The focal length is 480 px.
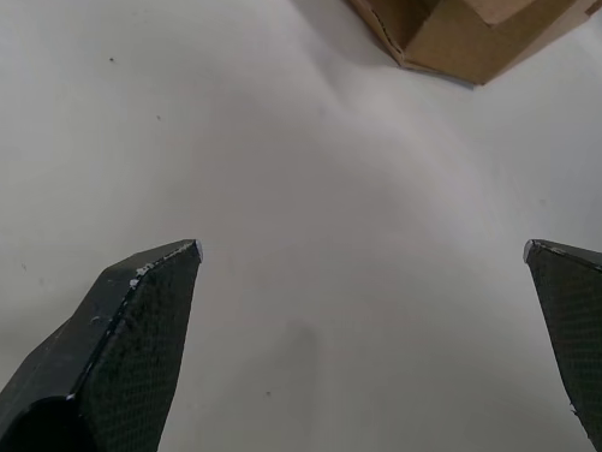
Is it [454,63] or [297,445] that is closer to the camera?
[297,445]

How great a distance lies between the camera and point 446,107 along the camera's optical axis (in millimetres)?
187

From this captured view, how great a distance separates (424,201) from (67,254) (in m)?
0.110

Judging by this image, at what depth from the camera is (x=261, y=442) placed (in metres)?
0.108

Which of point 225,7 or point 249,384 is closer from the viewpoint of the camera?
point 249,384

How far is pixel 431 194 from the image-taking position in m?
0.164

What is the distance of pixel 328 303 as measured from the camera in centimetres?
13.1

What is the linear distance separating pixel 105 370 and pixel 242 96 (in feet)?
0.345

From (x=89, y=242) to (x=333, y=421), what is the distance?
0.074 meters

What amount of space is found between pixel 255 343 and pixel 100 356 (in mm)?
59

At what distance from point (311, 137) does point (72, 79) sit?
0.071 m

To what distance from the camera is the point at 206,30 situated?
0.154 meters

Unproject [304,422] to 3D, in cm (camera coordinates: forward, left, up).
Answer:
(11.5, -0.1, -4.7)

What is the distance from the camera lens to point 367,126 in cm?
16.5

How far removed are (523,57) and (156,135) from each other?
6.58 inches

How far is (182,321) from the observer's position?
8.8cm

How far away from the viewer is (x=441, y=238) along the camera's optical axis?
157mm

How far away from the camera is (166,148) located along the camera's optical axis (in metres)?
0.131

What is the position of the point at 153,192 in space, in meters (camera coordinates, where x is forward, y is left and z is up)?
(0.125, 0.038, 0.009)

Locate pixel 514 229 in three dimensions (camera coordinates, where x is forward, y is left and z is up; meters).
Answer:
(0.173, -0.080, -0.001)
